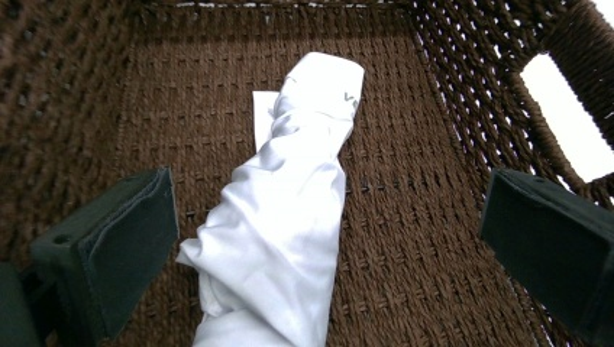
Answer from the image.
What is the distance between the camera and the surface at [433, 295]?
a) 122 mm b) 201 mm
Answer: b
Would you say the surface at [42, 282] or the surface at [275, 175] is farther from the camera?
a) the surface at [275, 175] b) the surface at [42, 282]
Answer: a
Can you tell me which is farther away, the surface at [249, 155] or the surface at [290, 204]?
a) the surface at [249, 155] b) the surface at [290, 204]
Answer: a
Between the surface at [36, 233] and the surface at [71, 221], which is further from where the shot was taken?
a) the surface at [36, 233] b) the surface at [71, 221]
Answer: a
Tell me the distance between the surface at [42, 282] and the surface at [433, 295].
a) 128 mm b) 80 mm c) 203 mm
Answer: c
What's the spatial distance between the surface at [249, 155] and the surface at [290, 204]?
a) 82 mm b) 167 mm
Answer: a
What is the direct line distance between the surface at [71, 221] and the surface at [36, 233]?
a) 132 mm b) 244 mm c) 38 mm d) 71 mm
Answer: d
